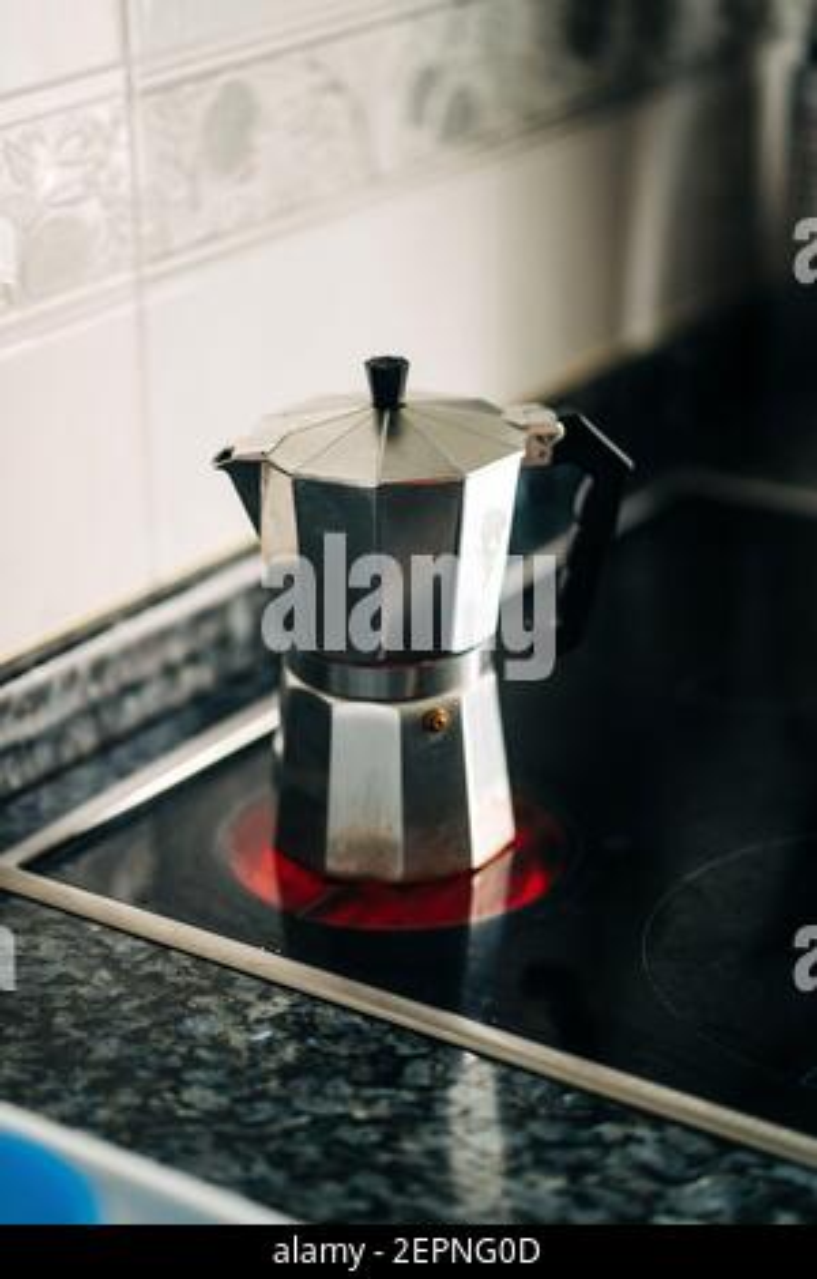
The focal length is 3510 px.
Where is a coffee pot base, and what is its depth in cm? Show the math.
Pixel: (393, 782)
Edges: (276, 779), (507, 785)
Span in the image = √((507 − 276)² + (785 − 779)²) = 231 px
Real span ≈ 9.0 cm
Depth = focal length × real span / span in the image = 3510 × 9.0 / 231 = 136.8 cm
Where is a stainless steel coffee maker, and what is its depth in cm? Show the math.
Pixel: (401, 700)
Edges: (379, 880), (407, 363)
Span in the image = √((407 − 379)² + (880 − 363)²) = 518 px
Real span ≈ 19.9 cm
Depth = focal length × real span / span in the image = 3510 × 19.9 / 518 = 134.8 cm
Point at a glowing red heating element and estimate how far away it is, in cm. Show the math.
Pixel: (396, 899)
Edges: (235, 877), (554, 883)
Span in the image = √((554 − 235)² + (883 − 877)²) = 319 px
Real span ≈ 12.4 cm
Depth = focal length × real span / span in the image = 3510 × 12.4 / 319 = 136.4 cm
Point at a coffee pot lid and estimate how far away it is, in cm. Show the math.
Pixel: (385, 436)
Edges: (232, 450), (518, 431)
Span in the image = √((518 − 232)² + (450 − 431)²) = 287 px
Real span ≈ 10.9 cm
Depth = focal length × real span / span in the image = 3510 × 10.9 / 287 = 133.3 cm
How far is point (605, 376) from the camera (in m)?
1.75
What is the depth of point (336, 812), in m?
1.36
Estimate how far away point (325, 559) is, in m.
1.33
